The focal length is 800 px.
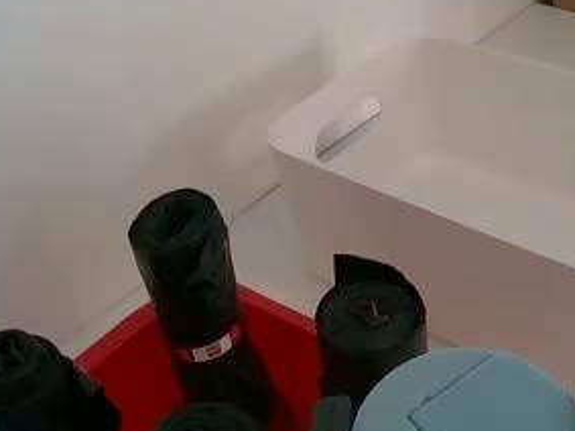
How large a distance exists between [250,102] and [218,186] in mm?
69

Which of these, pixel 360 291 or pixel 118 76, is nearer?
pixel 360 291

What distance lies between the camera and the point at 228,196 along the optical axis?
65.3cm

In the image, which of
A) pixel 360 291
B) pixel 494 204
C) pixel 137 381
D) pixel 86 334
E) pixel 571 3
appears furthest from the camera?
pixel 571 3

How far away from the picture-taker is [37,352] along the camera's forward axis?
13.56 inches

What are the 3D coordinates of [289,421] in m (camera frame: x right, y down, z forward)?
(0.003, 0.121, 0.490)

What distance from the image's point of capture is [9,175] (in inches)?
19.92

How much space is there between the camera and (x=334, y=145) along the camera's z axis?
2.007 ft

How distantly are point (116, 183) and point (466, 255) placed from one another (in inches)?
9.71

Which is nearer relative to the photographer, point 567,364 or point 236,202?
point 567,364

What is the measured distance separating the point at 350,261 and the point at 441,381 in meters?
0.179

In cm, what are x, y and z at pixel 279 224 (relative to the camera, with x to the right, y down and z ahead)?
(-0.5, 0.7, 65.1)

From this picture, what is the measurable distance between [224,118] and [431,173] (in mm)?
178

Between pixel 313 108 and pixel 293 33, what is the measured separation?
93mm

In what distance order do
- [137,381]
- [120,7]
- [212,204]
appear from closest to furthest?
1. [212,204]
2. [137,381]
3. [120,7]

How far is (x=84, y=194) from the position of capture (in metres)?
0.551

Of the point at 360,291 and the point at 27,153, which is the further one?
the point at 27,153

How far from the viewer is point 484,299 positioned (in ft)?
1.542

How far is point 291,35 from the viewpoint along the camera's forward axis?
2.105 feet

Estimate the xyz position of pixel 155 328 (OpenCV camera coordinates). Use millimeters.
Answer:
(-73, 64, 485)

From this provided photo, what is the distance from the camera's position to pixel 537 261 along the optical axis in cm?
41.6

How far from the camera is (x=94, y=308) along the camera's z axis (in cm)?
59.5

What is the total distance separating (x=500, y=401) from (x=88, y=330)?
457 mm
